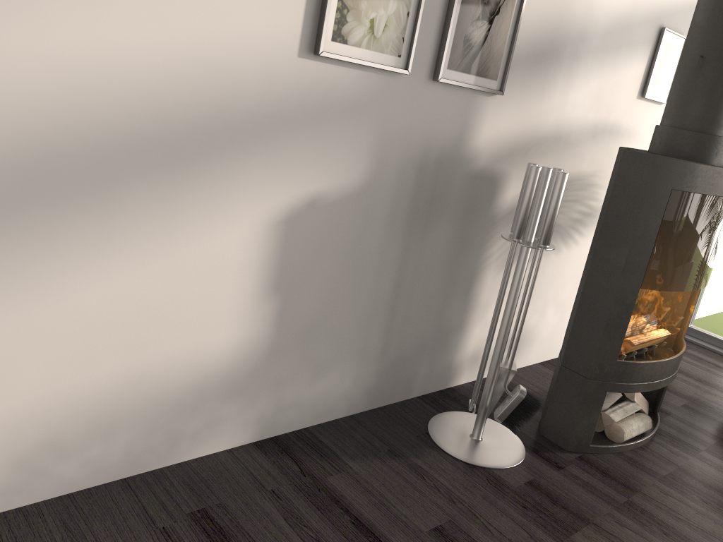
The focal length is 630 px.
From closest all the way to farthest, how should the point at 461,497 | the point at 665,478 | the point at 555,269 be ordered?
the point at 461,497, the point at 665,478, the point at 555,269

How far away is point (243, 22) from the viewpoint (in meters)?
1.71

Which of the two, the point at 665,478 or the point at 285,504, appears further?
the point at 665,478

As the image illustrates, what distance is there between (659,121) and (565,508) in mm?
2259

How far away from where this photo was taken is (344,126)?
205 cm

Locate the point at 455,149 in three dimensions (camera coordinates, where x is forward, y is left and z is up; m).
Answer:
(2.45, -0.37, 0.38)

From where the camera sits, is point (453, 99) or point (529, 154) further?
point (529, 154)

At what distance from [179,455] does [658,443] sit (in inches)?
81.8

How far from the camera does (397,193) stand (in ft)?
7.58

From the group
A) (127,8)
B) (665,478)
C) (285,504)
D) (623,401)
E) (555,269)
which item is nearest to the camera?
(127,8)

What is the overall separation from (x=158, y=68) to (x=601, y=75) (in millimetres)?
2165

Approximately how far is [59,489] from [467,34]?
6.51 ft

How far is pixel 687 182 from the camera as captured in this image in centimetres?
232

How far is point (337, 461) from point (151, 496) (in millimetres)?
647

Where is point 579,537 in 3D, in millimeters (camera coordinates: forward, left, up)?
(2063, -718, -958)

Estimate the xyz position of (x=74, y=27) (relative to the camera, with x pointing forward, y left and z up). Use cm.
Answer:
(145, 66, 51)

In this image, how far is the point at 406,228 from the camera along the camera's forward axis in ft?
7.88

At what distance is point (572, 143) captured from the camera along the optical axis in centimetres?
297

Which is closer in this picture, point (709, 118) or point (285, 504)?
point (285, 504)

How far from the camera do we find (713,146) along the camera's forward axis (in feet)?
7.97

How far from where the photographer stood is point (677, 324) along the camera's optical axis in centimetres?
302

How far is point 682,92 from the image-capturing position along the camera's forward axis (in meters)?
2.47

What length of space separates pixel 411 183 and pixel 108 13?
3.97ft
